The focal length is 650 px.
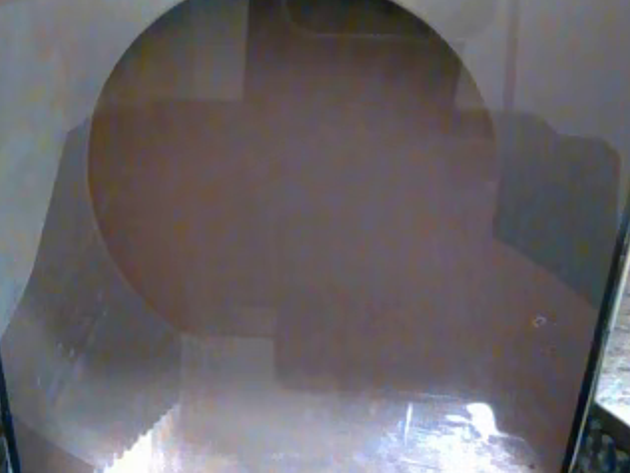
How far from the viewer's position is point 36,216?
0.255ft

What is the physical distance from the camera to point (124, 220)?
3.05 inches

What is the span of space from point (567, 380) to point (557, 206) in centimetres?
2.4

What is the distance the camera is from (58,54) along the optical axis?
7.0 cm

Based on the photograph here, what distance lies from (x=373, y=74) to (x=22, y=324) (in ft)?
0.18

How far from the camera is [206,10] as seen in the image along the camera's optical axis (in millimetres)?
68

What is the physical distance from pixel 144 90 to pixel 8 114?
16 mm

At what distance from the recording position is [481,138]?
74 millimetres

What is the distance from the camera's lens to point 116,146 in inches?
2.92

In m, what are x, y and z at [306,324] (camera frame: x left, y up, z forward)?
(0.001, -0.011, 0.082)

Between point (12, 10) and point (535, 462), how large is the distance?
8.6cm

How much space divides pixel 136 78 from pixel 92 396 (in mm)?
42

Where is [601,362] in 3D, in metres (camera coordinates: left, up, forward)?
(-0.038, -0.016, 0.086)

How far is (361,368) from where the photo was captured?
0.276ft

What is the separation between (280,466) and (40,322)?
37 mm

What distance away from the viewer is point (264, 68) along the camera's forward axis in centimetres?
7.0

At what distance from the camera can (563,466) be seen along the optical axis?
3.51 inches

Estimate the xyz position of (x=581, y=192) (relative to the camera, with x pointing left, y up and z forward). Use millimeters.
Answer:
(-31, 5, 76)
